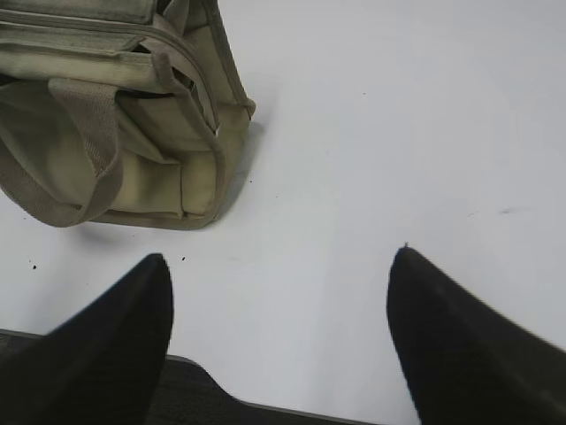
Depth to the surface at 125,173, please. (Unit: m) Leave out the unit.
0.358

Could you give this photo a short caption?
A robot gripper hovers over a nearly empty tabletop with a fabric bag in the corner.

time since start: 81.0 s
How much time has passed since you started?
81.0 seconds have passed since the start.

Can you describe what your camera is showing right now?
I'm looking down at a pale, mostly bare surface with a few small dark marks on it. A fabric bag with a strap or loop sits in the upper left corner, partly out of view. Two dark, blurry gripper fingers reach in from the bottom of the view.

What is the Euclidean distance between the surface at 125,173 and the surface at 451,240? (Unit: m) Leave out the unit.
0.278

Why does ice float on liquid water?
Ice floats because water expands as it freezes, which makes ice less dense than liquid water.

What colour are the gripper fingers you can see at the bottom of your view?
They look black.

